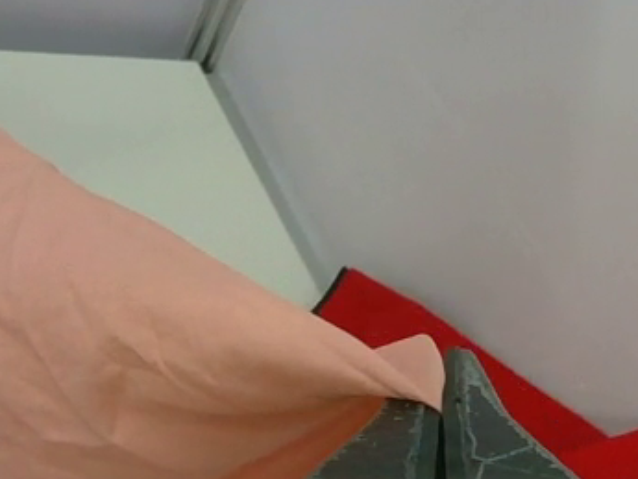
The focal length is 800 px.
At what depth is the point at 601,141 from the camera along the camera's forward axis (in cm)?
60.0

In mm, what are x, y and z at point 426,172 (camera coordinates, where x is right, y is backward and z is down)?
(104, -759, -63)

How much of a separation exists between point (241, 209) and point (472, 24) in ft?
1.064

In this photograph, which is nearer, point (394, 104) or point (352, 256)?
point (394, 104)

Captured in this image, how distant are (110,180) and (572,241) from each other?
46.0cm

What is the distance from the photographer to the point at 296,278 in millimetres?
853

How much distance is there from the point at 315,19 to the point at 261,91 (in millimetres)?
126

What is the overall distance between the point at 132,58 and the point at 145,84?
1.59 inches

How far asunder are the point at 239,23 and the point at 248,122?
118 millimetres

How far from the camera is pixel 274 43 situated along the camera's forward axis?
93.6cm

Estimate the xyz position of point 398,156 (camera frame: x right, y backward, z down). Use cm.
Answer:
(8.1, -78.8, -8.1)

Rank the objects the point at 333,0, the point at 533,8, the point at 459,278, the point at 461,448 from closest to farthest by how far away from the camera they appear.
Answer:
the point at 461,448 → the point at 533,8 → the point at 459,278 → the point at 333,0

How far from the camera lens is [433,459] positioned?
0.093 meters

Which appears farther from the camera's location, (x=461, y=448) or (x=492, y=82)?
(x=492, y=82)

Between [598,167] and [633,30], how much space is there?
10.6 cm

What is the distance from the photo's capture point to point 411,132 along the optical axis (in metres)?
0.772

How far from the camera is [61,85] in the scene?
89.1 centimetres

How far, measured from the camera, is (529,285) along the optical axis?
2.203ft

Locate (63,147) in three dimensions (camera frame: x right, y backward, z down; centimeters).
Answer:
(-24.4, -83.9, -9.0)

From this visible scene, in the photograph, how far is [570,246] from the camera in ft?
2.077

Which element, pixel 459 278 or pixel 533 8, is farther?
pixel 459 278

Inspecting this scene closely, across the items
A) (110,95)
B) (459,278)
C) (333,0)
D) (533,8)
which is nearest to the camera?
(533,8)

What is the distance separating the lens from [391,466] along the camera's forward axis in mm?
88
